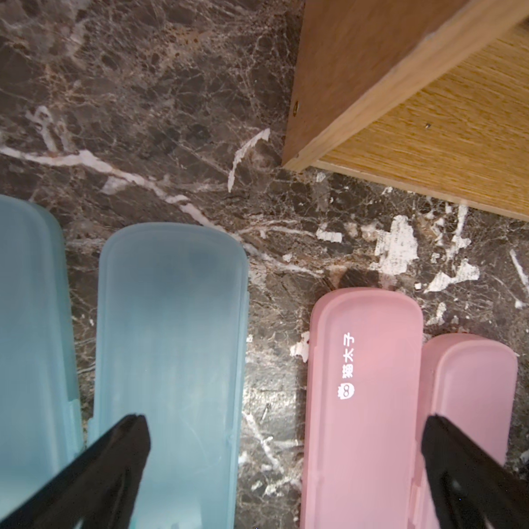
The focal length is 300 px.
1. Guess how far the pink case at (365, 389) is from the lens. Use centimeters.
18.6 centimetres.
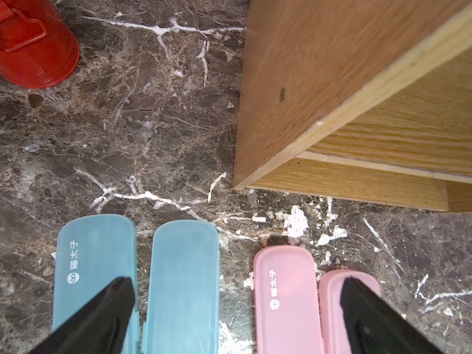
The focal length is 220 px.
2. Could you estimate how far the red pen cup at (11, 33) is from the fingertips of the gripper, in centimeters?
28.4 centimetres.
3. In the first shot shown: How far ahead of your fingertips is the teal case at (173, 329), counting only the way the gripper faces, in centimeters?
6.3 centimetres.
